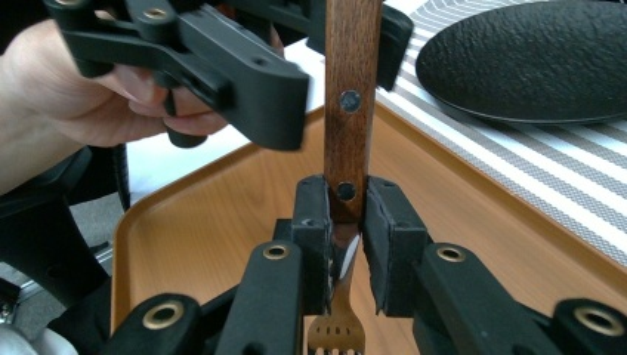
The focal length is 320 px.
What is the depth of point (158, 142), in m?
0.397
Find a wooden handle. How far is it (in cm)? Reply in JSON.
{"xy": [354, 15], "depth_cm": 7.5}
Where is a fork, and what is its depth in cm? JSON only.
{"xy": [336, 333], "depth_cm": 10.0}
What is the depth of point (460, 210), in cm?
21.8
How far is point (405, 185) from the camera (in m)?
0.246
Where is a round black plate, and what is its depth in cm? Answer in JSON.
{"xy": [525, 64], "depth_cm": 30.3}
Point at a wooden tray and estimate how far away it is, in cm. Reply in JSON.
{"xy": [190, 232], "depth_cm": 27.0}
